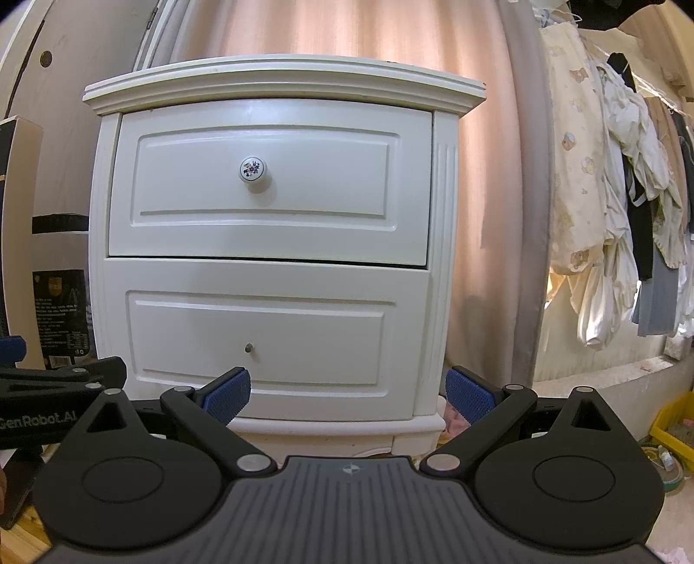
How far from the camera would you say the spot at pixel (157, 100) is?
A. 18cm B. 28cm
B. 28cm
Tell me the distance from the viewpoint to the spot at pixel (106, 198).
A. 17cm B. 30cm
B. 30cm
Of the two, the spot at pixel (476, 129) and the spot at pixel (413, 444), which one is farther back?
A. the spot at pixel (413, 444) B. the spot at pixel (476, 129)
B. the spot at pixel (476, 129)
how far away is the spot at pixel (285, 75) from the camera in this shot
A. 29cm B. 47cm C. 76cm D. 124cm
A. 29cm
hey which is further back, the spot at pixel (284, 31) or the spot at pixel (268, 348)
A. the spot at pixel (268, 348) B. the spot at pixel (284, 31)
B. the spot at pixel (284, 31)
